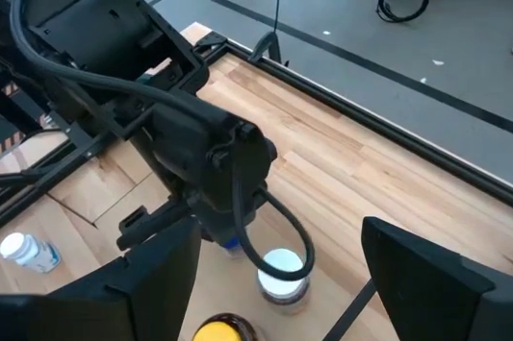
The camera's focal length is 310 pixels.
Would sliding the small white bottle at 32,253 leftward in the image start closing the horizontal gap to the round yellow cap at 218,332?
No
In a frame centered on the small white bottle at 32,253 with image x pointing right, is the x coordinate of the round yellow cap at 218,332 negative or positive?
Positive
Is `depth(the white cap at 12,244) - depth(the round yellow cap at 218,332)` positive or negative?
Positive
